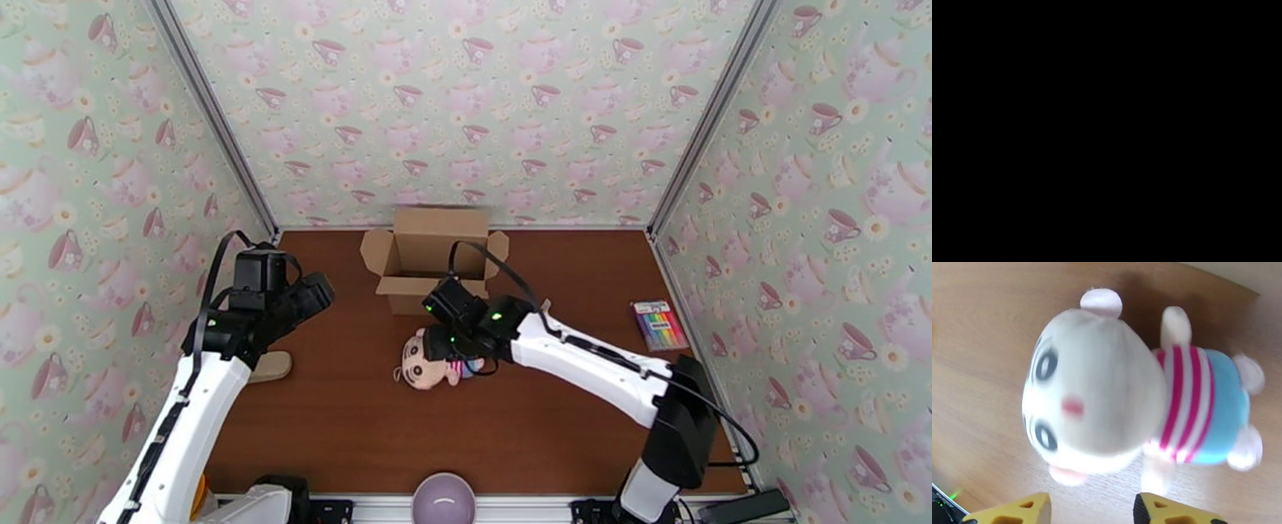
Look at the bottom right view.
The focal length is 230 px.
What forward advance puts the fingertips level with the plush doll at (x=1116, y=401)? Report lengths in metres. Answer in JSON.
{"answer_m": 0.036}
